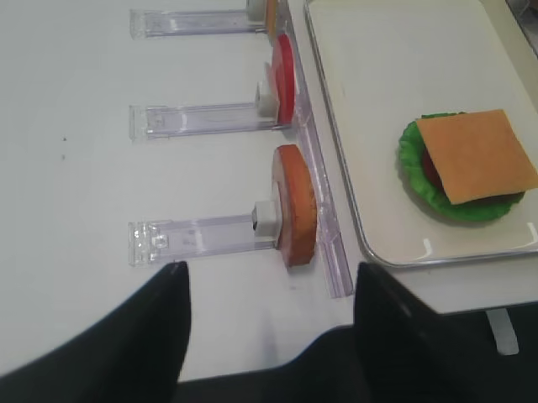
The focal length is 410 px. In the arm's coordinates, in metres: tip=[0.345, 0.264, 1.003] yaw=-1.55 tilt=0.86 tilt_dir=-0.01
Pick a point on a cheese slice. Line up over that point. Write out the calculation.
Cheese slice: at (481, 159)
Where the gripper would land: (258, 357)
Offset right in the image ≈ 0.200 m
Offset up in the image ≈ 0.161 m
Image right, in the arm's axes = (cos(yaw), sin(yaw)) = (cos(-1.55), sin(-1.55)) = (0.021, -1.000)
Image up, in the arm's axes = (-sin(yaw), cos(yaw)) = (1.000, 0.021)
Move = offset right * image right + offset up * image up = 0.200 * (0.021, -1.000) + 0.161 * (1.000, 0.021) = (0.165, -0.197) m
New position = tip + move = (0.345, 0.264) + (0.165, -0.197) = (0.510, 0.067) m
Length of the move = sqrt(0.165^2 + (-0.197)^2) = 0.257 m
Lined up already (within 0.02 m)? 0.257 >= 0.02, so no
